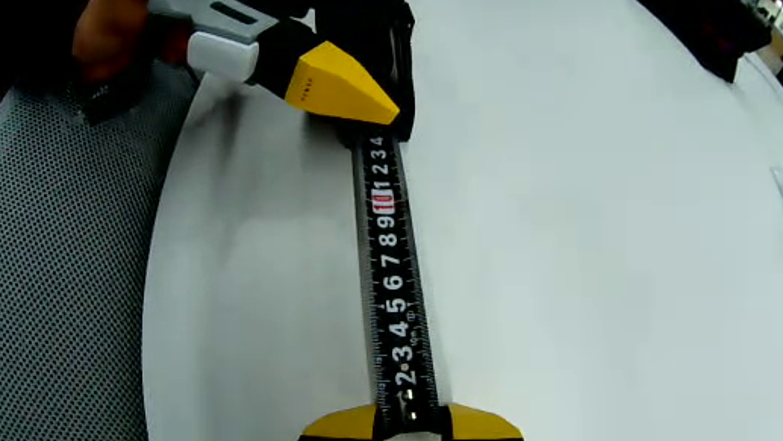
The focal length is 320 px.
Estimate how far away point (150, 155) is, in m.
0.183
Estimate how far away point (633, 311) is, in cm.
13.5
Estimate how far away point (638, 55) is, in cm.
21.7
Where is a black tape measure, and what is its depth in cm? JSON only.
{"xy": [406, 399], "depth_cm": 10.6}
